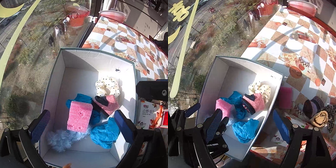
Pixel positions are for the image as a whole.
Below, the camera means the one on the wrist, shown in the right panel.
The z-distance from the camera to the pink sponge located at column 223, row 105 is 21 cm.
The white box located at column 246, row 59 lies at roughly 20 cm from the camera.
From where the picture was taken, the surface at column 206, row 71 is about 125 cm away.
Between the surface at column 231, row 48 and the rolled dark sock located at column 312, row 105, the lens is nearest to the rolled dark sock located at column 312, row 105.
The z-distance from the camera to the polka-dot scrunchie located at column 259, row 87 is 25 cm.
